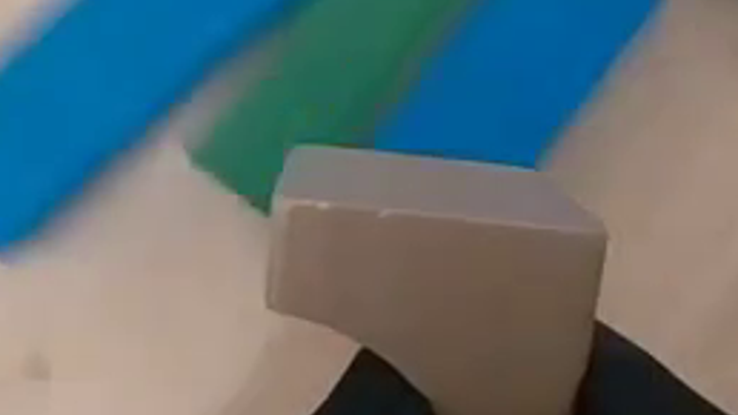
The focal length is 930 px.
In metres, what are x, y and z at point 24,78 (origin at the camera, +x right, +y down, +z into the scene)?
(-0.068, -0.025, 0.184)

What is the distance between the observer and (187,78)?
0.614 feet

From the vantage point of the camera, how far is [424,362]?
8.7 centimetres

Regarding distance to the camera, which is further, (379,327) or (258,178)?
(258,178)

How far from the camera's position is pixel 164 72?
0.186 meters

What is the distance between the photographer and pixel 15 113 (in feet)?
0.606

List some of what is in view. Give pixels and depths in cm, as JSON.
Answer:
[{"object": "small pale block", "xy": [441, 236], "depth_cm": 8.4}]

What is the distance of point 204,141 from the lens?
0.615ft

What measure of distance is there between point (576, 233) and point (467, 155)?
10.8 cm

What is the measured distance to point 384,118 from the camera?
0.190 meters

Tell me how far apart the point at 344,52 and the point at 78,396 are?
95 millimetres

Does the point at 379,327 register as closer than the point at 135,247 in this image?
Yes

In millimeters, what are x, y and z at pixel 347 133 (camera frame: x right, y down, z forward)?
(-4, -15, 190)

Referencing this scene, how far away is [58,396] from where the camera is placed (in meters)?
0.204

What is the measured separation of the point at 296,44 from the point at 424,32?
0.026 meters

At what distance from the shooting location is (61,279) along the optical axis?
7.93 inches

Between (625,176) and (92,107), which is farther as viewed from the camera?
(625,176)

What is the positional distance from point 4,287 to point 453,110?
0.104m
